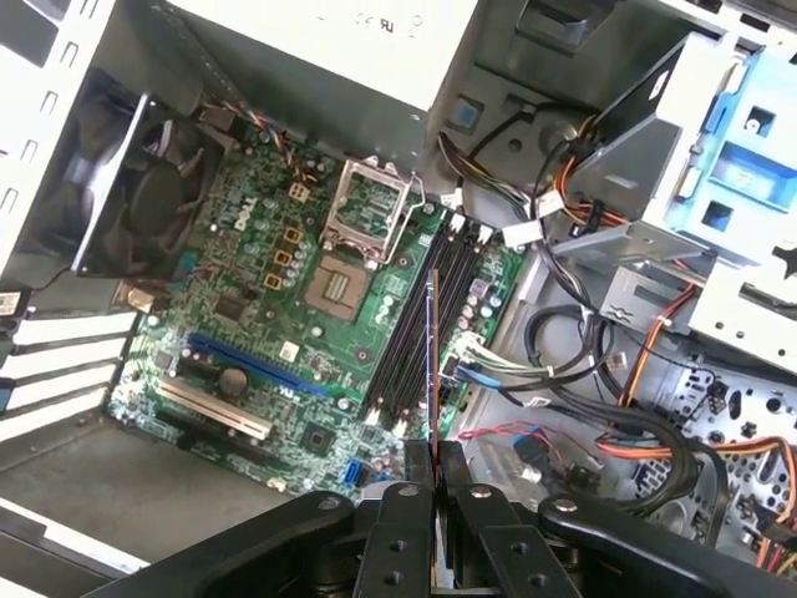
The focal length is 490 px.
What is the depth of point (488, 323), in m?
0.361
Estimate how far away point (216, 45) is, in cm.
24.7
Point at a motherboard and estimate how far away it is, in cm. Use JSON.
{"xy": [278, 366], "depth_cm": 36.4}
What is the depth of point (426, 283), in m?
0.356
